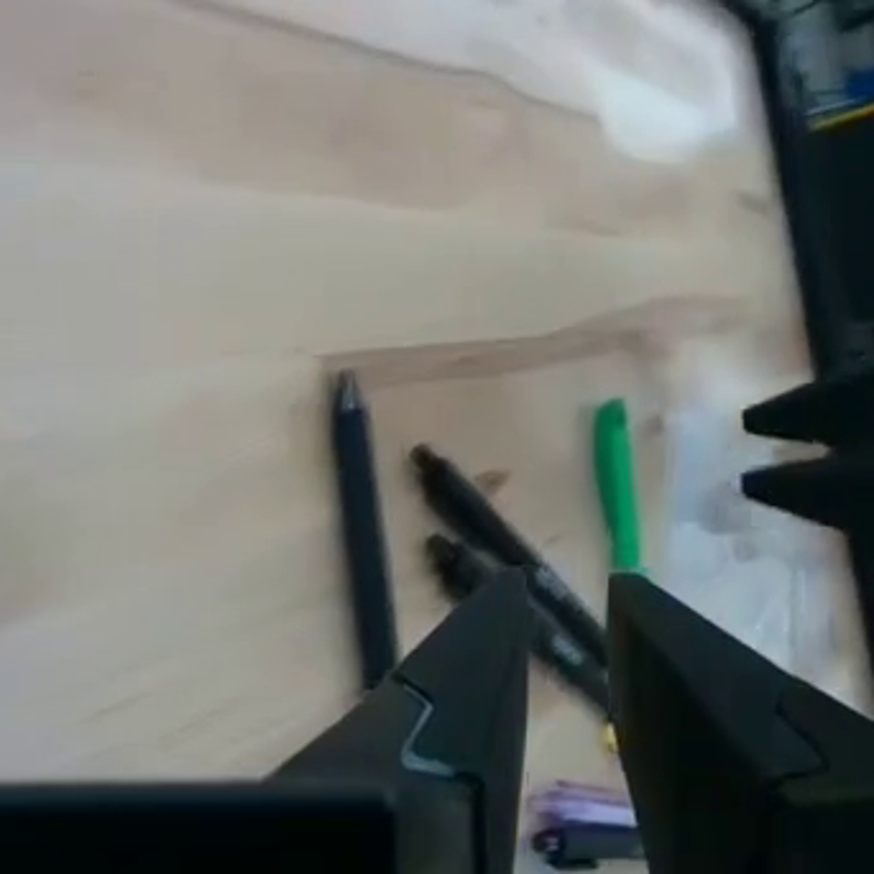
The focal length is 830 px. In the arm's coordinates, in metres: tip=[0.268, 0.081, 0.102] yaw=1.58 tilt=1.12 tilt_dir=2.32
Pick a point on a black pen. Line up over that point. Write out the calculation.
Black pen: at (351, 420)
Going straight down, the gripper lands at: (105, 647)
Gap right in the picture ~ 0.057 m
Gap up in the picture ~ 0.064 m
Picture right, in the arm's axes = (cos(yaw), sin(yaw)) = (cos(1.58), sin(1.58)) = (-0.009, 1.000)
Picture up, in the arm's axes = (-sin(yaw), cos(yaw)) = (-1.000, -0.009)
Move = gap right * picture right + gap up * picture up = 0.057 * (-0.009, 1.000) + 0.064 * (-1.000, -0.009) = (-0.065, 0.056) m
Target = tip + move = (0.268, 0.081) + (-0.065, 0.056) = (0.203, 0.137) m
Distance to move = sqrt((-0.065)**2 + 0.056**2) = 0.086 m
Lined up before moving (within 0.02 m)? 0.086 >= 0.02, so no
